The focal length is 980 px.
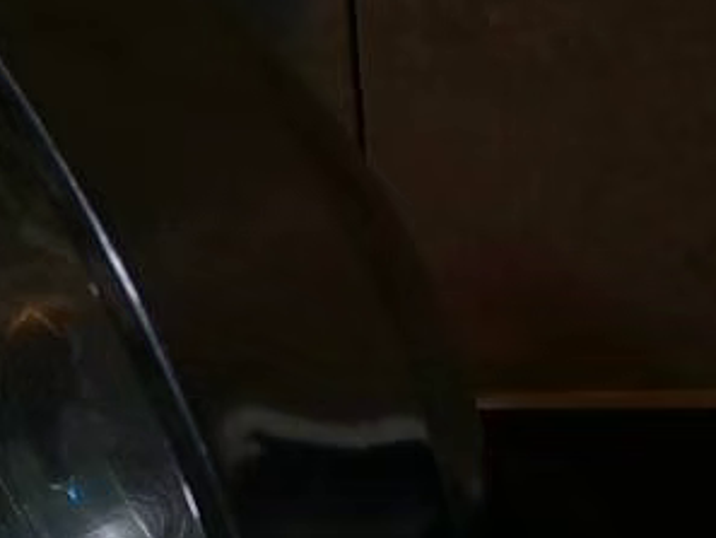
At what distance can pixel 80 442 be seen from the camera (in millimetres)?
130

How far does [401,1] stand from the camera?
28.3 cm

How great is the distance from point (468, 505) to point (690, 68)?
25.8 cm

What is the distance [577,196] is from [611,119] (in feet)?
0.16

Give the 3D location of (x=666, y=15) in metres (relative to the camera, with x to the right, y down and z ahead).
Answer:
(0.088, -0.072, 0.285)

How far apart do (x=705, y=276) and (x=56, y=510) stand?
13.87 inches

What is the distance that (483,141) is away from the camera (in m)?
0.34

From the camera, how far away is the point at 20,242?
12.0 centimetres

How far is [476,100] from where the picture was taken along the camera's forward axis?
322 millimetres

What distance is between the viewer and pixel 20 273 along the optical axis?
0.12 m

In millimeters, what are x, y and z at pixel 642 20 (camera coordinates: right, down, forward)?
(81, -71, 286)

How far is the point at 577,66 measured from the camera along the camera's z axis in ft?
1.00

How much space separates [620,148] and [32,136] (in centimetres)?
30.6

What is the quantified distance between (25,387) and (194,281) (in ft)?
0.26

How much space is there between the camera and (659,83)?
1.016 ft

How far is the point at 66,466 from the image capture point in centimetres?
13.4

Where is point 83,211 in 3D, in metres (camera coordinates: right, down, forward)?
(-0.016, -0.003, 0.058)
